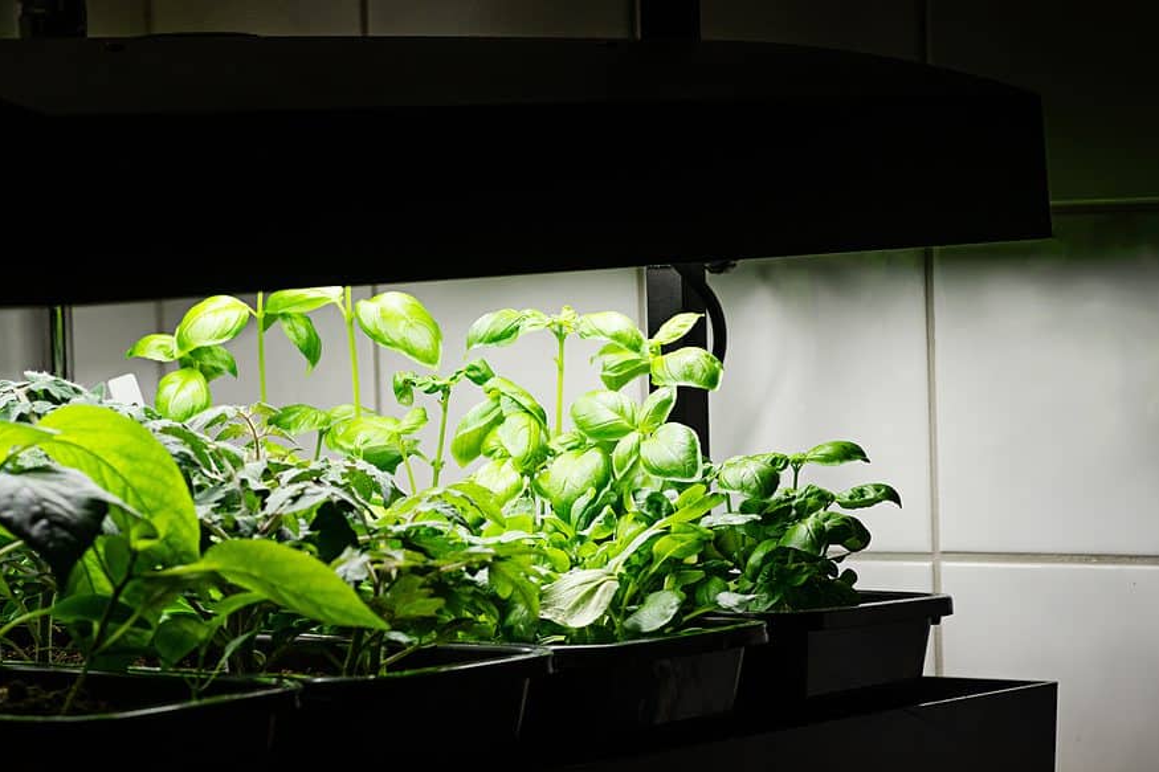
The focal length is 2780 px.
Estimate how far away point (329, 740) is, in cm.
127.6
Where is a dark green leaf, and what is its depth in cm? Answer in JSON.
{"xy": [41, 507], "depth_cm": 113.9}
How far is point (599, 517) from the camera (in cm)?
161.7
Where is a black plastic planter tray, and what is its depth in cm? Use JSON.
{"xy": [409, 703], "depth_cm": 129.0}
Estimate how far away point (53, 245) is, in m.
1.097
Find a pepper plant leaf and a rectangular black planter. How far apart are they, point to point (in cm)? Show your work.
Pepper plant leaf: at (284, 581), depth: about 120.8 cm
Rectangular black planter: at (840, 648), depth: about 152.4 cm
Difference across the image: about 27.9 cm
Depth difference = 152.4 - 120.8 = 31.6 cm
Total distance = sqrt(difference across the image^2 + depth difference^2) = sqrt(27.9^2 + 31.6^2) = 42.2 cm
